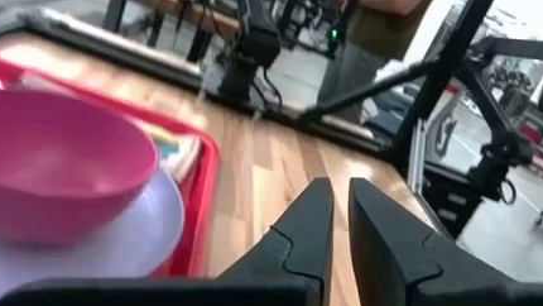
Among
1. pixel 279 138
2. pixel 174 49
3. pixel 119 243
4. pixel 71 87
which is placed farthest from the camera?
pixel 174 49

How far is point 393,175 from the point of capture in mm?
794

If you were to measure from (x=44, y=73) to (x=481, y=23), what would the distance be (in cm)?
73.4

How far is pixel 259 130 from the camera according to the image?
2.400 feet

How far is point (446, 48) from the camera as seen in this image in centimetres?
74.3

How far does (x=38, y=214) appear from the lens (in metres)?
0.282

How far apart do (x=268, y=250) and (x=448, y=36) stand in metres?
0.790

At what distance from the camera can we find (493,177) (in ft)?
2.879

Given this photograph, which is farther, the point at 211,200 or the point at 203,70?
the point at 203,70

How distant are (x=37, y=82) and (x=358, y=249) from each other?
543 mm

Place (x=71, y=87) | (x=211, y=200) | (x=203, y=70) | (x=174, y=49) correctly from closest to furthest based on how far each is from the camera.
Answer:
1. (x=211, y=200)
2. (x=71, y=87)
3. (x=203, y=70)
4. (x=174, y=49)

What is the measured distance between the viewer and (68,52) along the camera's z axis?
0.711 meters

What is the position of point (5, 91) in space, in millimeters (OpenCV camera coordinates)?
(-218, -51, 353)

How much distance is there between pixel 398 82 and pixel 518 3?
4.380 metres

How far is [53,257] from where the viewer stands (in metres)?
0.332

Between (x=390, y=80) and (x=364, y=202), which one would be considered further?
(x=390, y=80)

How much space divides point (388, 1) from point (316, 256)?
5.970 ft

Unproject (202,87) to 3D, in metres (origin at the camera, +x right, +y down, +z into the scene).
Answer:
(-0.125, -0.121, 0.764)

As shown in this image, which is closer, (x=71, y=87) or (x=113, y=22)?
(x=71, y=87)

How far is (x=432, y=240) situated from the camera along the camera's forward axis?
0.230ft

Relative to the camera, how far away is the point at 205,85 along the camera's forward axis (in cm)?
77.2

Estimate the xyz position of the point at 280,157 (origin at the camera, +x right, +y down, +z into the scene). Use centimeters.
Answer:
(1.7, 0.6, 66.9)

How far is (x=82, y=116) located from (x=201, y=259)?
0.168 metres
